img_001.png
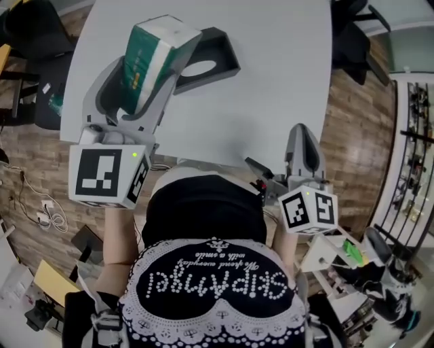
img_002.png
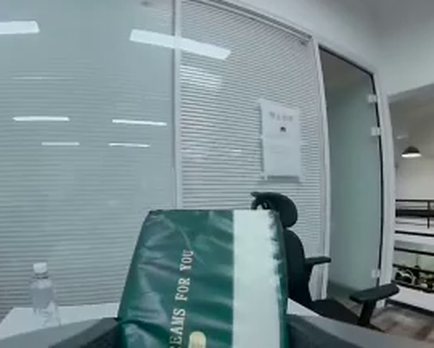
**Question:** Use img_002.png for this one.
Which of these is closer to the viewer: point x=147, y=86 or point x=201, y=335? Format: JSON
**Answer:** {"answer": "point x=201, y=335"}

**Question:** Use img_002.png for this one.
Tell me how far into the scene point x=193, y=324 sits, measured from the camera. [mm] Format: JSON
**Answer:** {"answer_mm": 76}

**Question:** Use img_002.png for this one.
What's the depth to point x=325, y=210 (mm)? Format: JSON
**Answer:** {"answer_mm": 1641}

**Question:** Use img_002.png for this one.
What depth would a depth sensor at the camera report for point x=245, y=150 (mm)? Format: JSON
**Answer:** {"answer_mm": 1393}

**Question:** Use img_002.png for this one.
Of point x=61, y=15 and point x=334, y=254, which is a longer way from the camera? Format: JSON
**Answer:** {"answer": "point x=334, y=254"}

